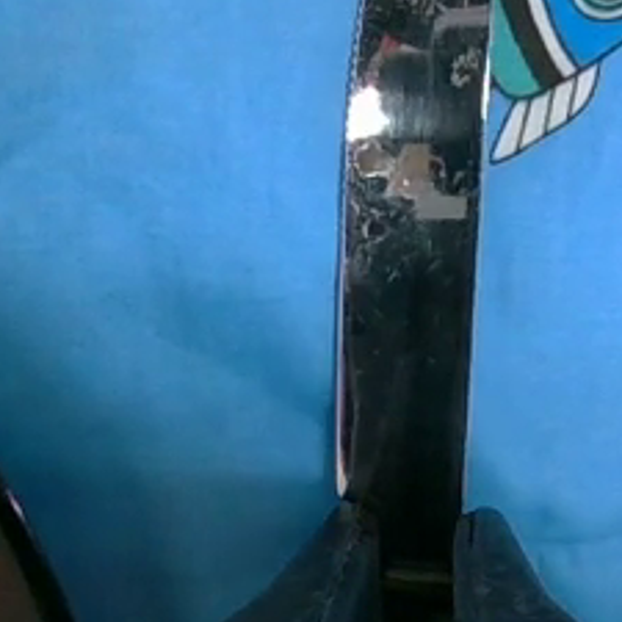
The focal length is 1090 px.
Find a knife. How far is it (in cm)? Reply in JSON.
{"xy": [416, 98], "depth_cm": 13.3}
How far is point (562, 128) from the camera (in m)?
0.15
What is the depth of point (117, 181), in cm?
12.8
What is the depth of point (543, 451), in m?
0.16
